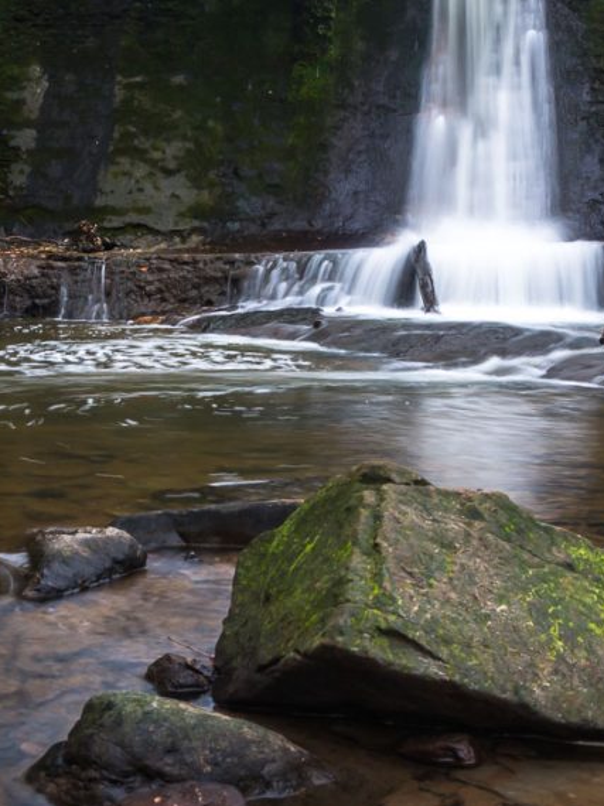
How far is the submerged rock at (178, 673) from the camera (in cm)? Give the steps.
Endpoints: (145, 671), (212, 681)
Actual size ≈ 17.0 cm
Size in pixels = √((212 − 145)² + (681 − 671)²) = 68 px
Focal length ≈ 1070 px
Depth = focal length × actual size / size in pixels = 1070 × 17.0 / 68 = 267.5 cm
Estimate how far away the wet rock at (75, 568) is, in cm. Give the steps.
Endpoints: (28, 564), (147, 560)
Actual size ≈ 38.2 cm
Size in pixels = √((147 − 28)² + (564 − 560)²) = 119 px
Depth = focal length × actual size / size in pixels = 1070 × 38.2 / 119 = 343.5 cm
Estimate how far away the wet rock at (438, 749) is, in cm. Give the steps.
Endpoints: (398, 751), (476, 751)
Actual size ≈ 16.9 cm
Size in pixels = 476 − 398 = 78 px
Depth = focal length × actual size / size in pixels = 1070 × 16.9 / 78 = 231.8 cm
